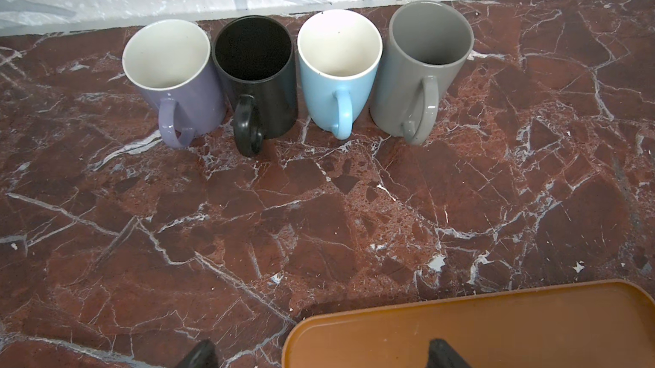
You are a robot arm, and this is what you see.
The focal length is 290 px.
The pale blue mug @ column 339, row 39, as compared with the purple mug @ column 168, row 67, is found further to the right in the image.
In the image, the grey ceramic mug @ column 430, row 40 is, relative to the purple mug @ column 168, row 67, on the right.
